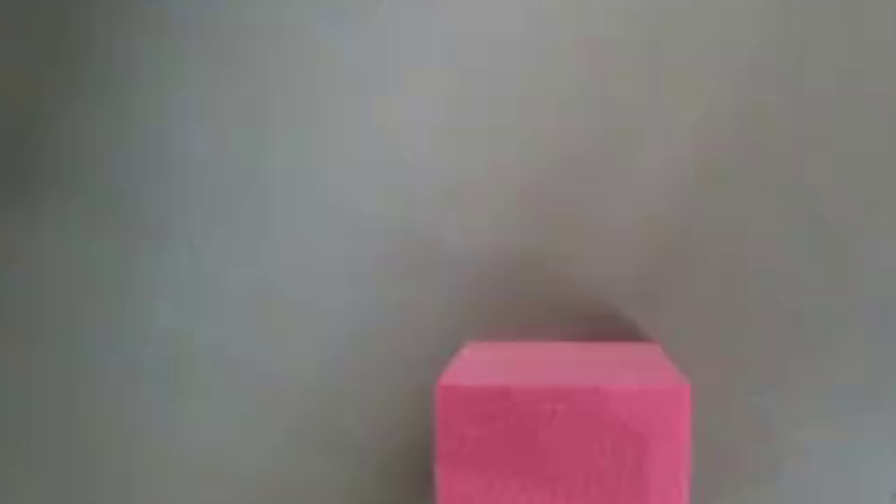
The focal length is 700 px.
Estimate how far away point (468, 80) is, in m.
0.209
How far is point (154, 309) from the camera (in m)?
0.217
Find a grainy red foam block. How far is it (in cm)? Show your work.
Pixel: (564, 438)
Edge pixels: (436, 483), (689, 483)
Span in pixels = 689 - 436 = 253 px
Real span: about 5.5 cm
Depth = focal length * real span / span in pixels = 700 * 5.5 / 253 = 15.2 cm
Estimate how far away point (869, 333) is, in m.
0.219
